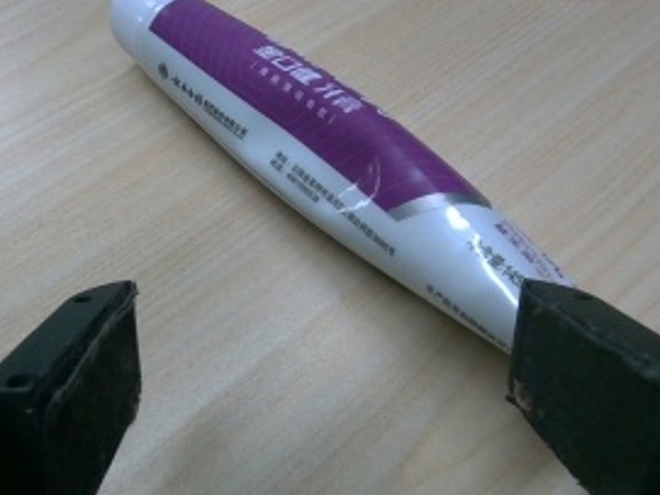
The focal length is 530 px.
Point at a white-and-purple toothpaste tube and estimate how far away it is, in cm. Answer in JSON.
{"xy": [337, 157], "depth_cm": 13.9}
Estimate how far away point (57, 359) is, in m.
0.07
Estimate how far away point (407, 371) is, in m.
0.13
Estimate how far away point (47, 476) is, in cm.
6.5
